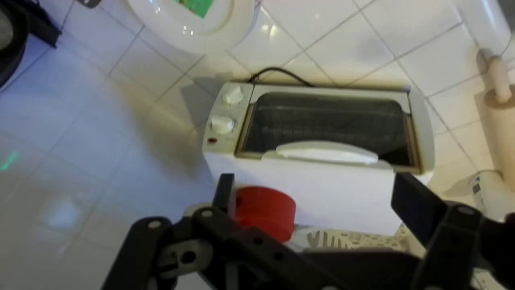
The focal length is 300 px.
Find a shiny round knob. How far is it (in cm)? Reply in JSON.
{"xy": [222, 122], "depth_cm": 48.4}
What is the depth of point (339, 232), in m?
1.013
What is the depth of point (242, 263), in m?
0.088
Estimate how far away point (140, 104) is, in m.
0.688
